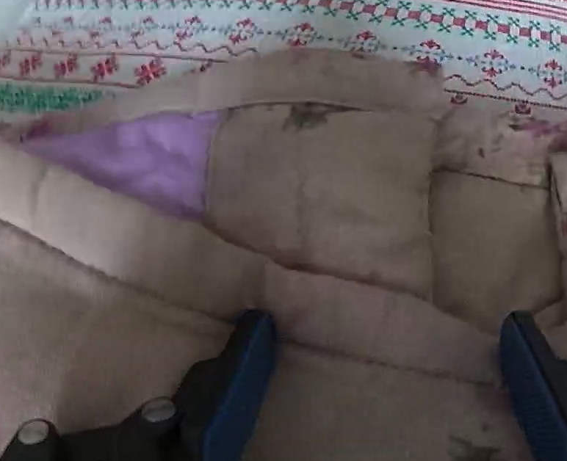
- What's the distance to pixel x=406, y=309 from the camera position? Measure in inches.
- 4.5 inches.
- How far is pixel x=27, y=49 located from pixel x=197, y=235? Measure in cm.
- 18.5 centimetres.
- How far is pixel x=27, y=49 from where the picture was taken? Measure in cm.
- 21.7 centimetres.
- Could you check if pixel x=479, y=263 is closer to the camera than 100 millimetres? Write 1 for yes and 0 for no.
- 0
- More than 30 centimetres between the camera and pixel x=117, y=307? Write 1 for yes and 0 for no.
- 0
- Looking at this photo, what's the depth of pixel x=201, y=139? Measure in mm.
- 157 millimetres.
